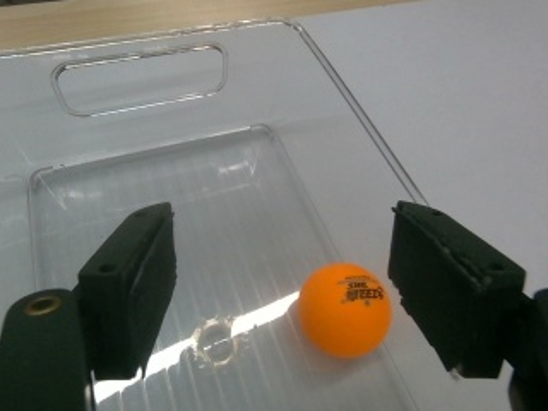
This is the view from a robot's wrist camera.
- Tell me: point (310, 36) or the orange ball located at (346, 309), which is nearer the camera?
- The orange ball located at (346, 309).
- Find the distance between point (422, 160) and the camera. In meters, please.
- 0.259 meters.
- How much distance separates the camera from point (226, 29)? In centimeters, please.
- 17.9 centimeters.
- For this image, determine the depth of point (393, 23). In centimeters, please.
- 34.0 centimeters.
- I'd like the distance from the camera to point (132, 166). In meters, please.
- 0.221 meters.
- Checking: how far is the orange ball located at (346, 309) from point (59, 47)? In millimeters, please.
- 166 millimeters.
